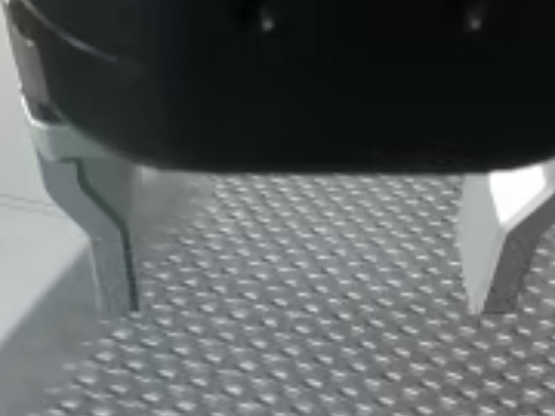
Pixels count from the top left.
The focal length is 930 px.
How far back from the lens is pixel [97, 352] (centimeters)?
Approx. 53.2 centimetres.
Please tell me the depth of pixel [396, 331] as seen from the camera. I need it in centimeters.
Approx. 54.4 centimetres.
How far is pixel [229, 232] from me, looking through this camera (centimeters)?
Approx. 62.9 centimetres.
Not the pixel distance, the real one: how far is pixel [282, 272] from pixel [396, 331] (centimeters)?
Approx. 8.7 centimetres.
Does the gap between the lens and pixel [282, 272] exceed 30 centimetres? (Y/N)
Y.
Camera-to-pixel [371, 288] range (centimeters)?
Approx. 57.7 centimetres.
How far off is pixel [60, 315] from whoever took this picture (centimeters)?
Approx. 56.0 centimetres.
